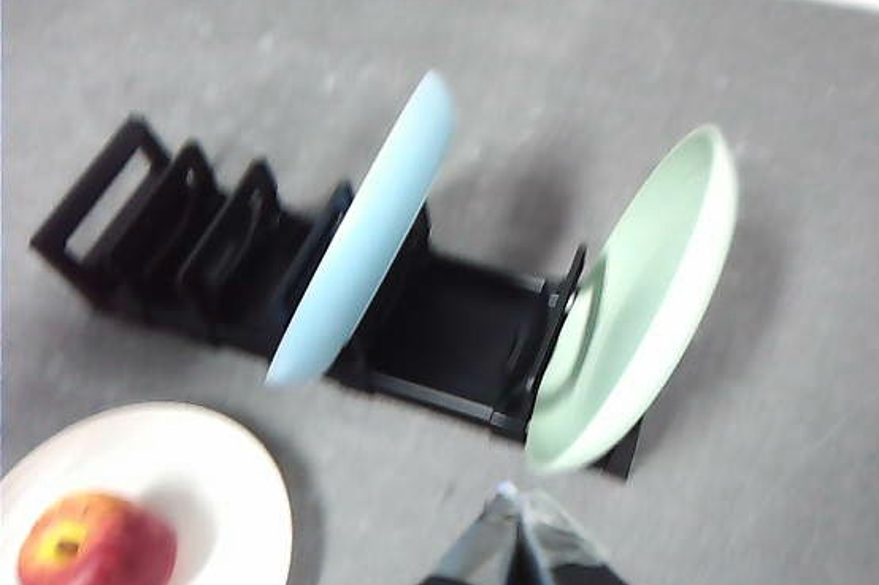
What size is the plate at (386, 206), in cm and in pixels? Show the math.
True size ≈ 17.5 cm
Edge pixels: (290, 384), (447, 90)
Apparent size = √((447 - 290)² + (384 - 90)²) = 333 px
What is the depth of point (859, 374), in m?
0.476
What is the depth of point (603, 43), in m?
0.636
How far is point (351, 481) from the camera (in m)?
0.458
